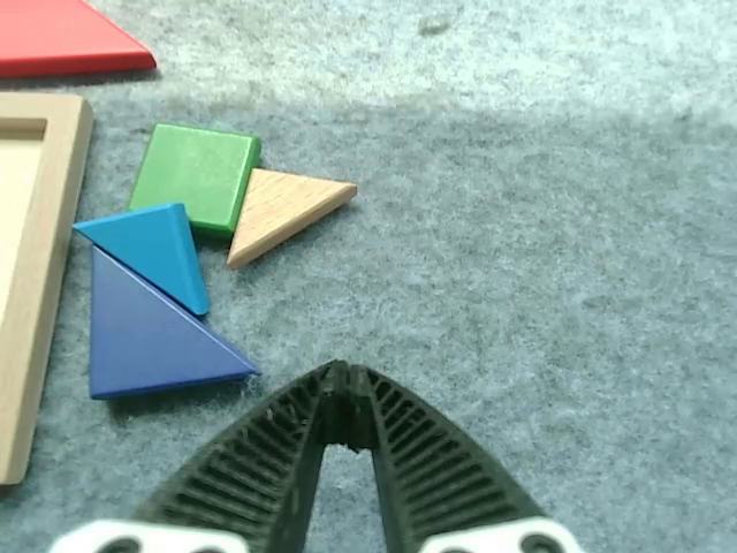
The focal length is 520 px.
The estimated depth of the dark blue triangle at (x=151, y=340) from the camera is 149 mm.
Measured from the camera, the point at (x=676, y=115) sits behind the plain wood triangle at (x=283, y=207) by 33 mm.
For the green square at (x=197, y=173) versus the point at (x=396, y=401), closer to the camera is the point at (x=396, y=401).
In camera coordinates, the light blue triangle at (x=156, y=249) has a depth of 155 mm.
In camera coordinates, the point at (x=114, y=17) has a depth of 195 mm.
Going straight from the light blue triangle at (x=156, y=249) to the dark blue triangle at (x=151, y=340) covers 27 mm.
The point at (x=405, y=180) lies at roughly 182 mm from the camera.
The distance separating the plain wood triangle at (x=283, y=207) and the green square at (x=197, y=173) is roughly 30 mm.
